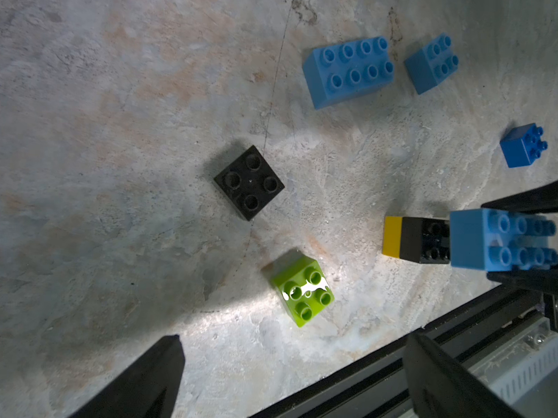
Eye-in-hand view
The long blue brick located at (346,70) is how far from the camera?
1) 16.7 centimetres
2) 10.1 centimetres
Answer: 1
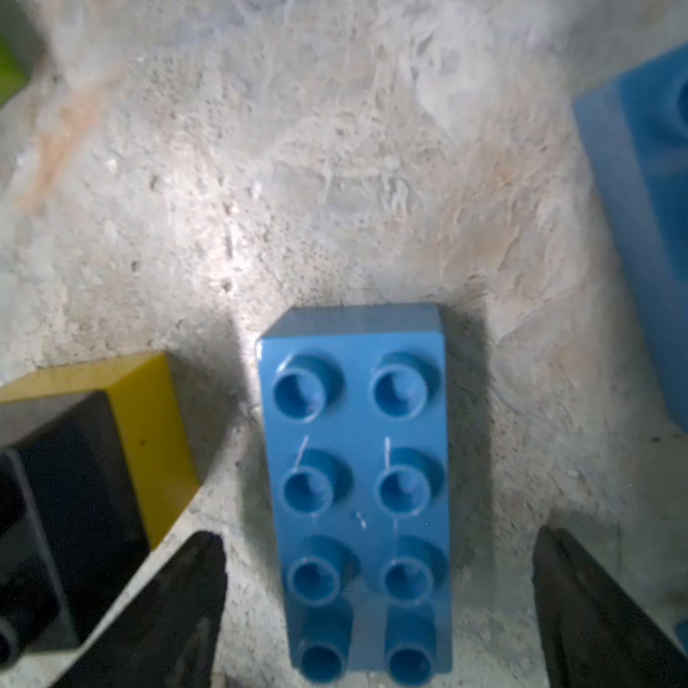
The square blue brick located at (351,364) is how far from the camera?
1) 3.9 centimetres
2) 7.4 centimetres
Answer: 2
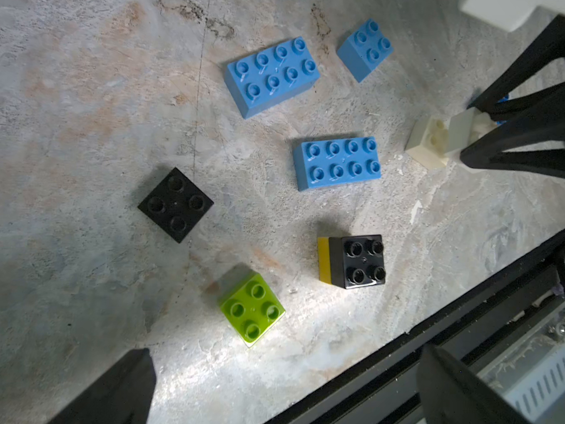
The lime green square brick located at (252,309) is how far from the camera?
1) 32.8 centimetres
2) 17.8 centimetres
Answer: 2
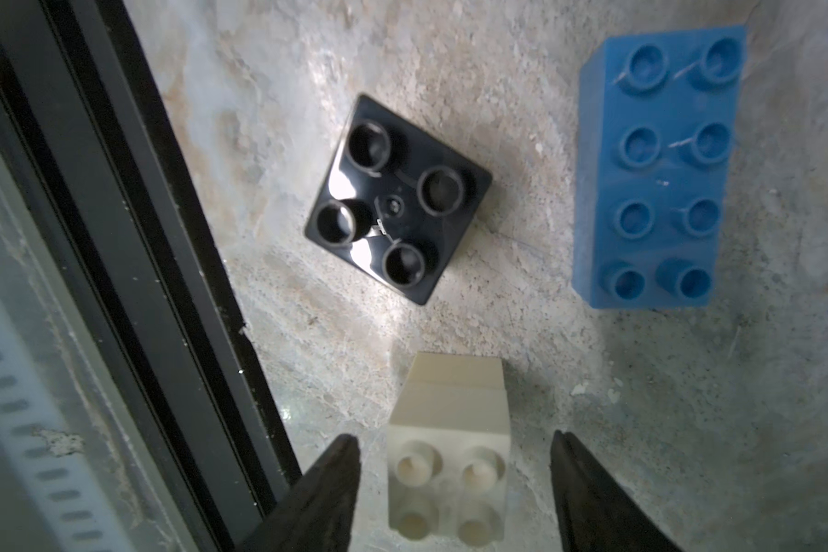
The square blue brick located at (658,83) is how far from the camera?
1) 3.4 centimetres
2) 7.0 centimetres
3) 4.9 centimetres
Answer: 2
